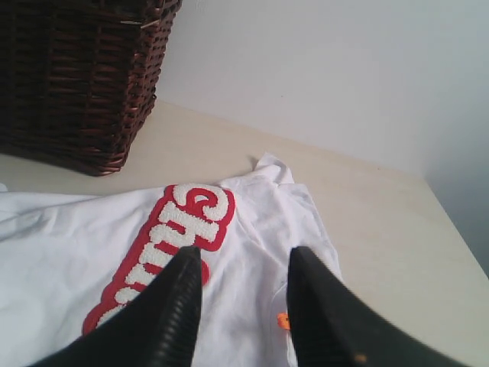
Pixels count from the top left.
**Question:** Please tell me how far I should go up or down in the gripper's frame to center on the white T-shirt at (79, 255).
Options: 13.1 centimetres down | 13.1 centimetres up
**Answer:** 13.1 centimetres down

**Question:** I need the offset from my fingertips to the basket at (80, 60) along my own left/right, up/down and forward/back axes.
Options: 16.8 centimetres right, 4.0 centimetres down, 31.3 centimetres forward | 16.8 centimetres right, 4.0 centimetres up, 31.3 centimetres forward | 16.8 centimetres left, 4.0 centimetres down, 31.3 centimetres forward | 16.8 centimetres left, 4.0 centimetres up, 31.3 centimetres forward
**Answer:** 16.8 centimetres left, 4.0 centimetres up, 31.3 centimetres forward

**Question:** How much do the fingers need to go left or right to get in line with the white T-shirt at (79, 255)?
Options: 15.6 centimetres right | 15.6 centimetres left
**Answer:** 15.6 centimetres left

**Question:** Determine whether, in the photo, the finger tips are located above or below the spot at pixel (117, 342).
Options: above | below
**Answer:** above

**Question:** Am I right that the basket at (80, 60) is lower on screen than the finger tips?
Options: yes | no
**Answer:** no

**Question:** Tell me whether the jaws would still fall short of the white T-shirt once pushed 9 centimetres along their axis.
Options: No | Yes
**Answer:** Yes

